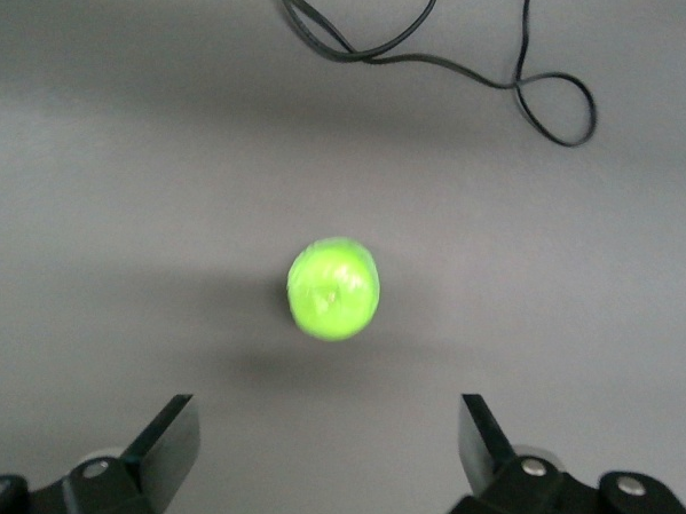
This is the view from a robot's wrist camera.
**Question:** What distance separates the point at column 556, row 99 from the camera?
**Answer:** 34.0 centimetres

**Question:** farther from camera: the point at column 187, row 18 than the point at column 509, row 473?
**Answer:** yes

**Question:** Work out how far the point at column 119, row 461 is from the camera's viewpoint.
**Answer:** 11.1 centimetres

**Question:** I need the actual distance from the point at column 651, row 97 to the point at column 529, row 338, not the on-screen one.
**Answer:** 21.0 centimetres

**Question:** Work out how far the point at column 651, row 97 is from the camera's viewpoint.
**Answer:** 33.6 centimetres

